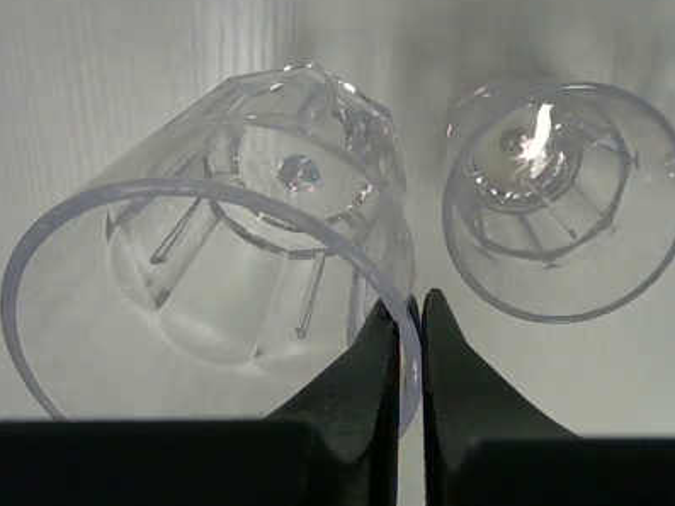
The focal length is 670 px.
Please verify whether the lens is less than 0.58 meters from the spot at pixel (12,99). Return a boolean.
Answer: true
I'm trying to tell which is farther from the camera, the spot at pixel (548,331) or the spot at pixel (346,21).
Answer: the spot at pixel (548,331)
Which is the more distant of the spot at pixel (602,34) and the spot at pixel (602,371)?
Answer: the spot at pixel (602,371)
